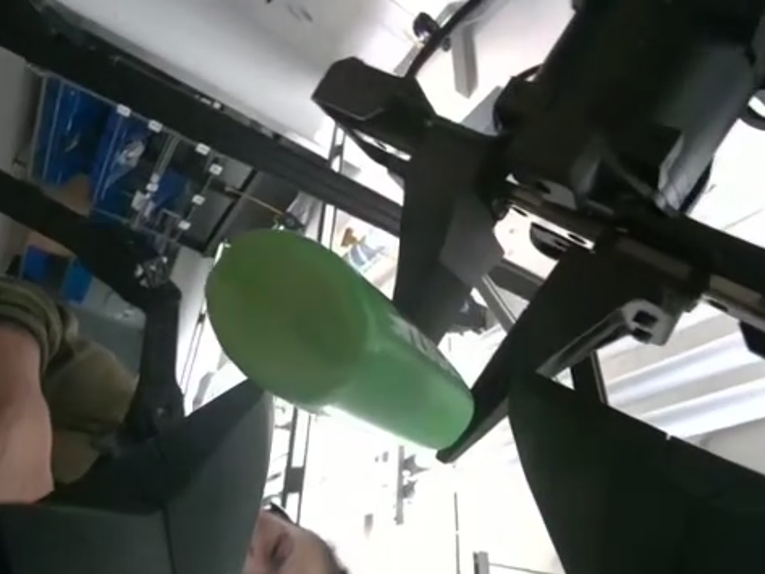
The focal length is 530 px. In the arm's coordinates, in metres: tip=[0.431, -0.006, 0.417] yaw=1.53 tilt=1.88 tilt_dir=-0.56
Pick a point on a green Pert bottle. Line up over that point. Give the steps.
Green Pert bottle: pixel (317, 338)
Where the gripper would land: (399, 387)
Error right in the picture ≈ 0.015 m (measured parallel to the ground, though from here the point appears left of the landing spot)
Error up in the picture ≈ 0.005 m
Picture right, in the arm's axes = (cos(yaw), sin(yaw)) = (cos(1.53), sin(1.53)) = (0.041, 0.999)
Picture up, in the arm's axes = (-sin(yaw), cos(yaw)) = (-0.999, 0.041)
Move = error right × picture right + error up × picture up = 0.015 × (0.041, 0.999) + 0.005 × (-0.999, 0.041) = (-0.004, 0.015) m
Target = tip + move = (0.431, -0.006) + (-0.004, 0.015) = (0.427, 0.009) m
Distance to move = √((-0.004)² + 0.015²) = 0.016 m
Lined up before moving (within 0.02 m)? 0.016 < 0.02, so yes
